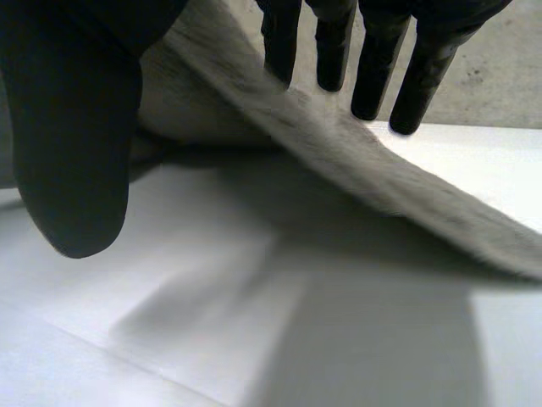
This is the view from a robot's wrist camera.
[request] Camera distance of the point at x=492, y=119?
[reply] 49.5cm or so.
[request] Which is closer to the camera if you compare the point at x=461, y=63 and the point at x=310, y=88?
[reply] The point at x=461, y=63 is nearer the lens.
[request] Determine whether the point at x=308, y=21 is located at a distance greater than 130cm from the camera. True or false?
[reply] false
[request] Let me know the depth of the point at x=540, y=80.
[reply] Looks like 45.6cm.
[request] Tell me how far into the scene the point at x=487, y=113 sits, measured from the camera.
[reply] Its depth is about 49.5cm.
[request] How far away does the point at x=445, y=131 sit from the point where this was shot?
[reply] It's roughly 48.5cm from the lens.
